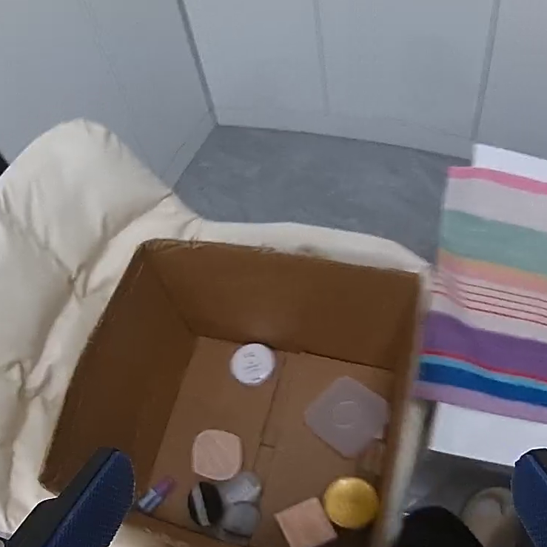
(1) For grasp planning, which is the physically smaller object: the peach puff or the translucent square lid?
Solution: peach puff
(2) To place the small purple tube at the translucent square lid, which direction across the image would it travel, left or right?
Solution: right
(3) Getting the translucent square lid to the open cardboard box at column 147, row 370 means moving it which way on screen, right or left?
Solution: left
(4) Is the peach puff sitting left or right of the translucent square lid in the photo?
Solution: left
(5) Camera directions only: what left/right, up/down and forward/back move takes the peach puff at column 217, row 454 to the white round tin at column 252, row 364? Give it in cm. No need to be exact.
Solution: 4 right, 11 up and 6 forward
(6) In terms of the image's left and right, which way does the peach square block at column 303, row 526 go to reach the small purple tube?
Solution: left
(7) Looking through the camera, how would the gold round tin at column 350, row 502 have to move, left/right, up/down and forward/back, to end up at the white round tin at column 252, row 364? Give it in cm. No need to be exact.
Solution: 12 left, 14 up and 13 forward
